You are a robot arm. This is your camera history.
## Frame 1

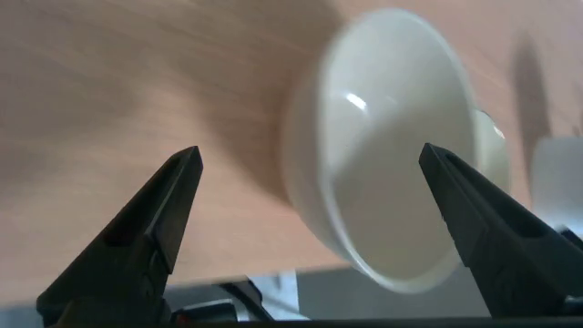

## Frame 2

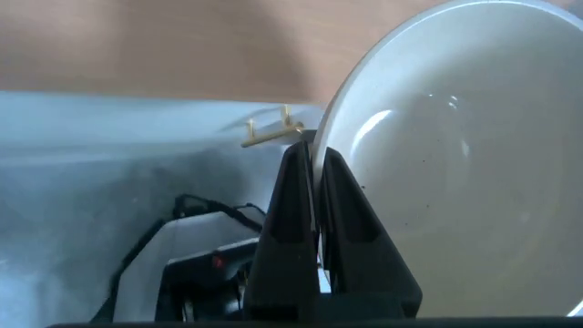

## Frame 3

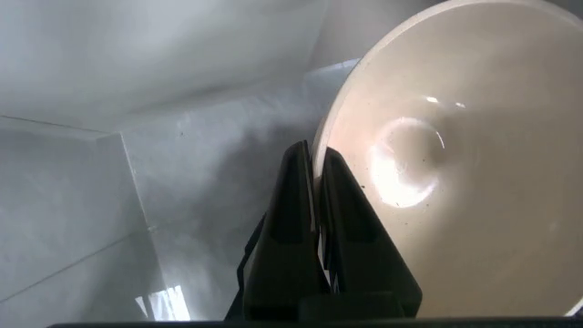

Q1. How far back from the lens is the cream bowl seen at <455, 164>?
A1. 0.173 meters

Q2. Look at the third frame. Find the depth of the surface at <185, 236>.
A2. 0.725 meters

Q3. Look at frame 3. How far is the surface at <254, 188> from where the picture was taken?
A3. 0.718 meters

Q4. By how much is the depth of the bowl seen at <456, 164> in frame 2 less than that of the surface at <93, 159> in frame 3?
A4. 0.384 meters

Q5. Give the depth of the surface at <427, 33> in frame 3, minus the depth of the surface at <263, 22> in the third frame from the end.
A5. -0.059 meters

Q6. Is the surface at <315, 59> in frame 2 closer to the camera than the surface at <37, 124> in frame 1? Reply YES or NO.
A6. NO

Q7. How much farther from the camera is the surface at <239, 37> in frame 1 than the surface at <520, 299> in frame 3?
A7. 0.034 meters

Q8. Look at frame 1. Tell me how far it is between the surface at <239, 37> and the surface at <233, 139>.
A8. 0.061 meters

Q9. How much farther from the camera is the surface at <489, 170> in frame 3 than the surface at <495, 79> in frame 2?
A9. 0.026 meters

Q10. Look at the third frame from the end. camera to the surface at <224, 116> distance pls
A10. 0.166 meters

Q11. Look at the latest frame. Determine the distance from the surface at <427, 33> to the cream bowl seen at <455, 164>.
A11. 0.082 meters

